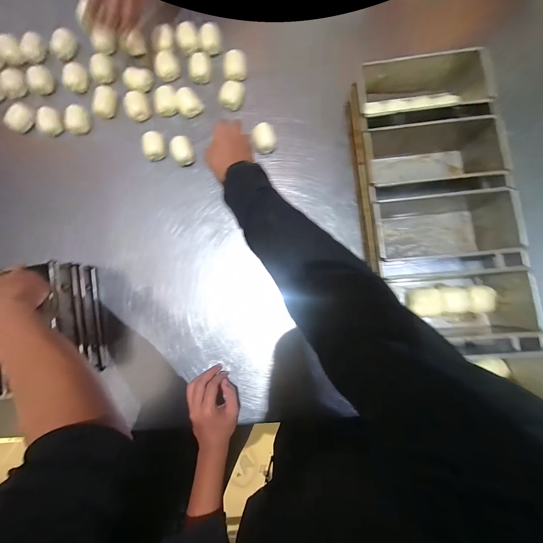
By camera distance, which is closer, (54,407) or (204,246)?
(54,407)

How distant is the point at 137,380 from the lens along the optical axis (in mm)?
496

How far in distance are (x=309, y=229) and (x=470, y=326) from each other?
379 mm

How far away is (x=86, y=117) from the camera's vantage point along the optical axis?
533 millimetres

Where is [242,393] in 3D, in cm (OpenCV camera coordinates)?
(-5.4, 22.7, 45.9)

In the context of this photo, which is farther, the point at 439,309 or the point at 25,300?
the point at 439,309

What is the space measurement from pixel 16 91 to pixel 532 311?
3.484ft

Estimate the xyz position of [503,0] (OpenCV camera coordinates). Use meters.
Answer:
(0.496, -0.581, 0.526)

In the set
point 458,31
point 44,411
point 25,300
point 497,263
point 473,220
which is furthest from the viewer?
point 458,31

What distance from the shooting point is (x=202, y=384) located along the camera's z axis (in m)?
0.42

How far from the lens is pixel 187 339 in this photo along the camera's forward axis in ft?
1.56

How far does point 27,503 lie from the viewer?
24.0cm

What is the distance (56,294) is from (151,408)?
27.2 centimetres

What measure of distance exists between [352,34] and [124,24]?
61.7cm

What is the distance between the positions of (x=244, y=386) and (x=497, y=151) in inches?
23.09

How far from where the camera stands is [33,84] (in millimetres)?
526

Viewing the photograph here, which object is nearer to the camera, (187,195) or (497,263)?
(497,263)

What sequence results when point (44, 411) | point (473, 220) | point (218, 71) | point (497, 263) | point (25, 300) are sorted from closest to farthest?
1. point (44, 411)
2. point (25, 300)
3. point (497, 263)
4. point (473, 220)
5. point (218, 71)

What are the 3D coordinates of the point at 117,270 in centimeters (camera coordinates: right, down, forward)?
(-30.9, -0.2, 49.5)

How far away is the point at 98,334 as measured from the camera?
482mm

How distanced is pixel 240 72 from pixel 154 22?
0.21m

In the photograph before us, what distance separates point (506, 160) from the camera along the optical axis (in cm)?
38.4

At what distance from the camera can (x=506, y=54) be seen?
1.801 ft
